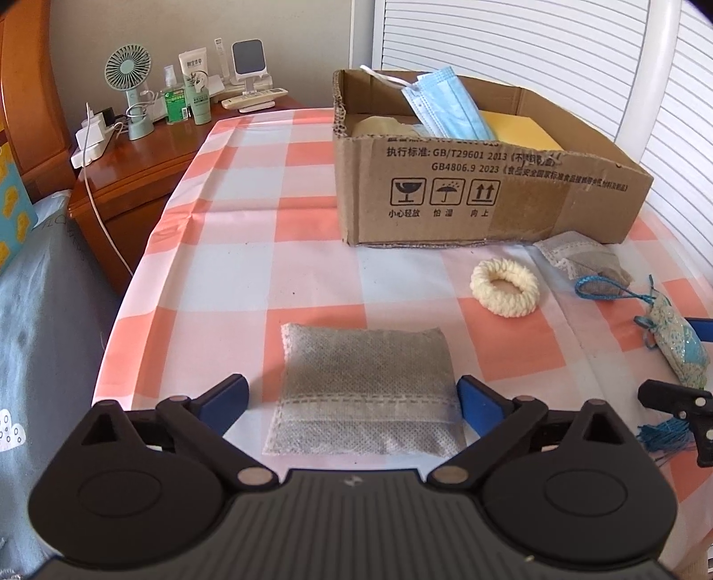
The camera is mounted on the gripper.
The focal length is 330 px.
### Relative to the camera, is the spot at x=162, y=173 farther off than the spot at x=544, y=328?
yes

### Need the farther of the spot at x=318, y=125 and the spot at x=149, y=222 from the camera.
spot at x=149, y=222

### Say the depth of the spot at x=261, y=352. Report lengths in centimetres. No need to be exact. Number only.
16

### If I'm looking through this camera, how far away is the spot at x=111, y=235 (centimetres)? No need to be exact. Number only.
44

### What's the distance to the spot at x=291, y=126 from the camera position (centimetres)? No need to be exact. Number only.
35

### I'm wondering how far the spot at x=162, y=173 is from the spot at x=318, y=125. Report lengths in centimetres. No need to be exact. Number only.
26

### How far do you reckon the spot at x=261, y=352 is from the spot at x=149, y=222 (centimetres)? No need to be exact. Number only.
45

